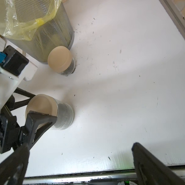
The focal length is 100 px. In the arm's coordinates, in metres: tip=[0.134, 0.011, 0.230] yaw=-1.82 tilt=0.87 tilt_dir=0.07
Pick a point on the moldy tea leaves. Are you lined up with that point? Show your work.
Moldy tea leaves: at (69, 71)
Spot straight below the gripper: (107, 137)
Error right in the picture ≈ -0.111 m
Error up in the picture ≈ 0.198 m
Picture right, in the arm's axes = (cos(yaw), sin(yaw)) = (cos(-1.82), sin(-1.82)) = (-0.247, -0.969)
Picture up, in the arm's axes = (-sin(yaw), cos(yaw)) = (0.969, -0.247)
Move = error right × picture right + error up × picture up = -0.111 × (-0.247, -0.969) + 0.198 × (0.969, -0.247) = (0.219, 0.059) m
Goal = tip + move = (0.134, 0.011) + (0.219, 0.059) = (0.353, 0.070) m
Distance to move = √(0.219² + 0.059²) = 0.227 m
Lined up (within 0.02 m)? 0.227 ≥ 0.02, so no
